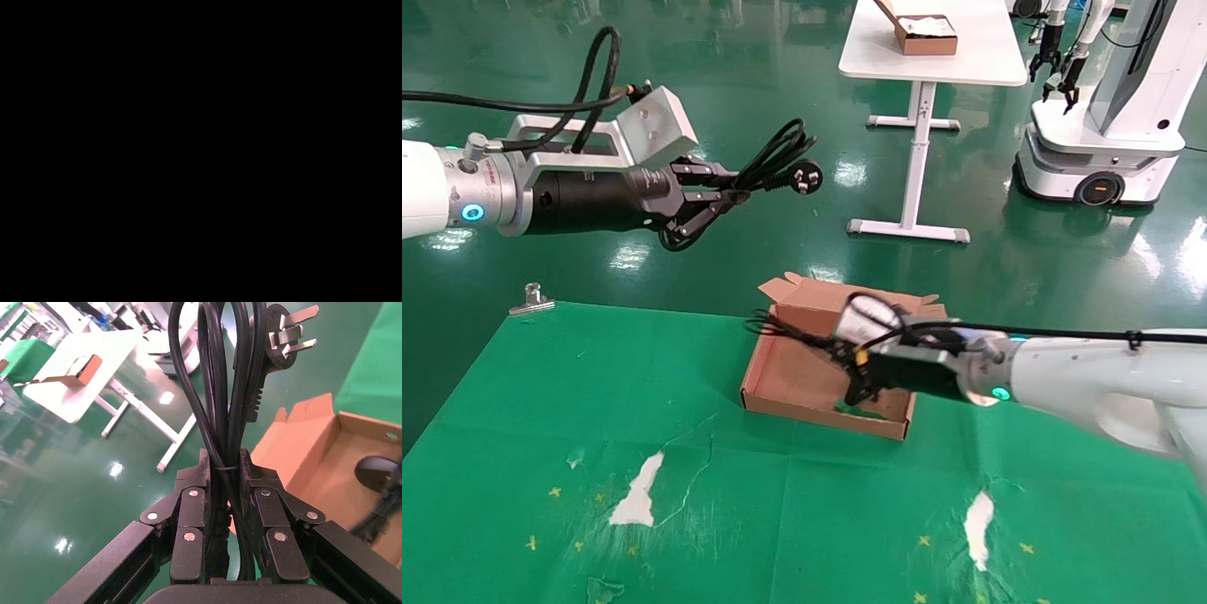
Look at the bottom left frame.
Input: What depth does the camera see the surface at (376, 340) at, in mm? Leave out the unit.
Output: 587
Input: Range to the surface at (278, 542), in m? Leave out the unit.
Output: 0.09
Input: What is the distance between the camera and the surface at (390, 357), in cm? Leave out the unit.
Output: 55
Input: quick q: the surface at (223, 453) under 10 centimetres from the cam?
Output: No
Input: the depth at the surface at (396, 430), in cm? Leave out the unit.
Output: 43
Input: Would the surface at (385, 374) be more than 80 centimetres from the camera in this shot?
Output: No
